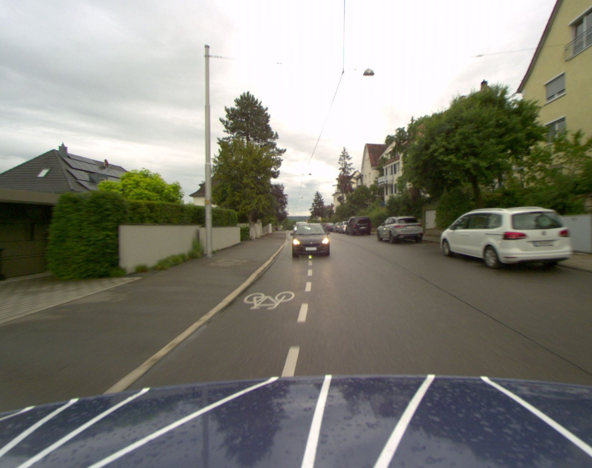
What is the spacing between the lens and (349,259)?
39.2 ft

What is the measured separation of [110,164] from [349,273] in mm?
40788

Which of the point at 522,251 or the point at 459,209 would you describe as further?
the point at 459,209

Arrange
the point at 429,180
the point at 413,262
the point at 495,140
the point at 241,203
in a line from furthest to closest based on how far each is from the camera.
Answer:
the point at 241,203 > the point at 429,180 > the point at 495,140 > the point at 413,262

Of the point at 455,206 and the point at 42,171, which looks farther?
the point at 42,171

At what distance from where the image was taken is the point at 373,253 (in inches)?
539

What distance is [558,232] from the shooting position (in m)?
7.04

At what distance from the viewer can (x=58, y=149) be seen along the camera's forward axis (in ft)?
108

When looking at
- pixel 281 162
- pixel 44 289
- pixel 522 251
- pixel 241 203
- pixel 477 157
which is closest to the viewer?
pixel 522 251

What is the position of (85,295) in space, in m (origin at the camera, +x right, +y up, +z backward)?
(-4.46, -1.31, -7.17)

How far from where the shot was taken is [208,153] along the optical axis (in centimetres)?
1223

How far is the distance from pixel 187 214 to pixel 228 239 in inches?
170

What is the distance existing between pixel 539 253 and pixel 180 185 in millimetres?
16168

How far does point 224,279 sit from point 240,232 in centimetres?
1269

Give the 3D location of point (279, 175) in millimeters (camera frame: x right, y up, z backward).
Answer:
(-1872, 7783, -40557)

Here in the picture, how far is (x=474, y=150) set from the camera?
15.9 meters

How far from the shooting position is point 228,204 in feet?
100

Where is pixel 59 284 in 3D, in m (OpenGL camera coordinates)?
(-6.03, -1.28, -8.67)

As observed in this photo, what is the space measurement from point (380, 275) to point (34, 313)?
7.38 metres

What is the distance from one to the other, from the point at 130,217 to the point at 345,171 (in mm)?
53851

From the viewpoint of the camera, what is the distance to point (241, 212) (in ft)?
99.0

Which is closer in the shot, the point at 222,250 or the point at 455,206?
the point at 222,250

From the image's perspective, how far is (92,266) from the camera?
8600 millimetres
